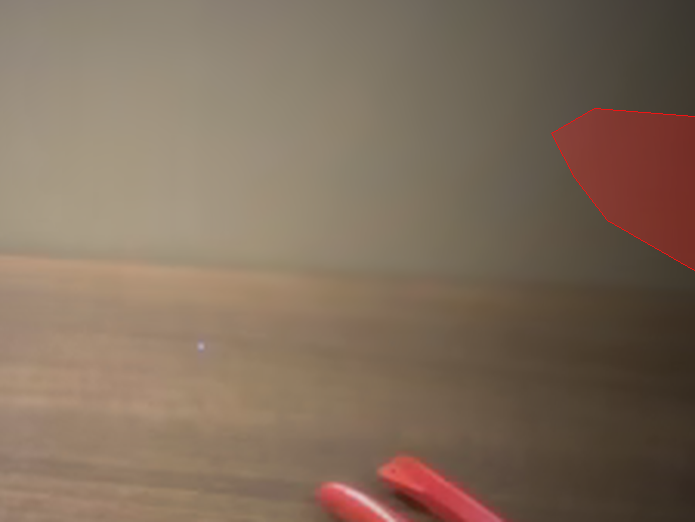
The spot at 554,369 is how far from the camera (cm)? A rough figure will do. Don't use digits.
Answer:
fifty-five centimetres
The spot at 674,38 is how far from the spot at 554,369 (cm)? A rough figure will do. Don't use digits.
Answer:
twenty centimetres
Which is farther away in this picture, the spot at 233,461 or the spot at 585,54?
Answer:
the spot at 585,54
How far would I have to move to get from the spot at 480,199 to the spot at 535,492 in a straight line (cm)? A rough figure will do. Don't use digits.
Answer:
twenty-three centimetres
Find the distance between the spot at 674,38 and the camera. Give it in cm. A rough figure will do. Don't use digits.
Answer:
sixty centimetres
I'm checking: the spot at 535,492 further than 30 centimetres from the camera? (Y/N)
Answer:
Y
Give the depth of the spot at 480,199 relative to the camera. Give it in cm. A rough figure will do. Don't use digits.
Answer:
sixty-three centimetres
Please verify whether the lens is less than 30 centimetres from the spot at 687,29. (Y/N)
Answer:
N
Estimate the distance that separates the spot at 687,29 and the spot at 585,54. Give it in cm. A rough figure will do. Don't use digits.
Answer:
six centimetres
